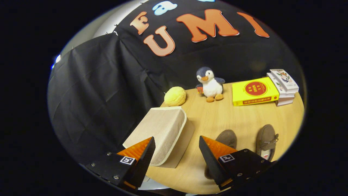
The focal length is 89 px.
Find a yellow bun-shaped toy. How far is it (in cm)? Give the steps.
Position in the image: (175, 96)
Edge pixels: (164, 96), (186, 96)
Size in pixels = 186 - 164 = 22 px
Actual size: about 15.2 cm
Depth = focal length * actual size / size in pixels = 89 * 15.2 / 22 = 61.5 cm
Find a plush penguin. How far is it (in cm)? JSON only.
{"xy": [210, 84], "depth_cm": 47.8}
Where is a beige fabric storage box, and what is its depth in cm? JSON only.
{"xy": [160, 133], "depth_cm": 27.5}
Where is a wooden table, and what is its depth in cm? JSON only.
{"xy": [217, 114], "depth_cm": 42.6}
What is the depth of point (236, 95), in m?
0.40
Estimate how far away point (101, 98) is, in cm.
67.3
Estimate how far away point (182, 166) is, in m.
0.28
